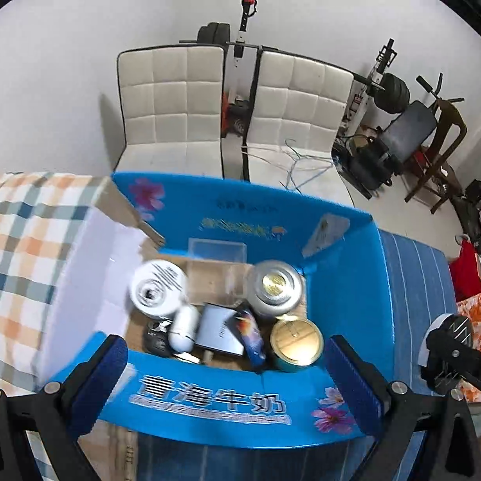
Estimate the white tin at [159, 289]'s real width, not how big it looks in the image. approximately 6.9 cm
In this picture, how far from the camera is the silver tin at [275, 288]? approximately 26.6 cm
Let me check the distance from the gold tin at [297, 344] to the blue box at [348, 298]. approximately 8.5 cm
